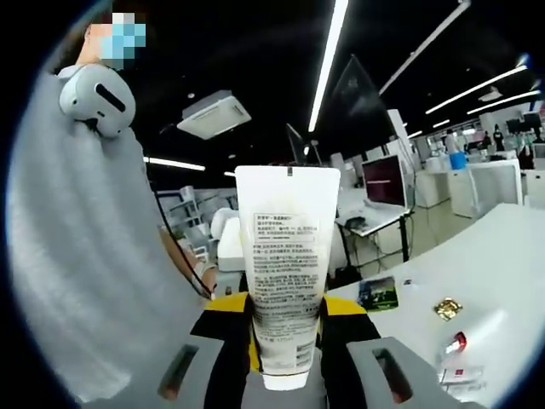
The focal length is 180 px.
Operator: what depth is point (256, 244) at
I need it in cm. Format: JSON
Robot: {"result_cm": 8.8}
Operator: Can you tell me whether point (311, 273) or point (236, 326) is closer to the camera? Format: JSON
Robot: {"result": "point (236, 326)"}
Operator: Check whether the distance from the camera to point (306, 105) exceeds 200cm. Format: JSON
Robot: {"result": true}
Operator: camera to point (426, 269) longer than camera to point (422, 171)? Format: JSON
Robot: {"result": false}
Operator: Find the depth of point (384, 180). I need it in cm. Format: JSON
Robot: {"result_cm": 73.7}
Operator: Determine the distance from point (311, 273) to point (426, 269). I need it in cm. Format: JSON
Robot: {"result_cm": 55.7}
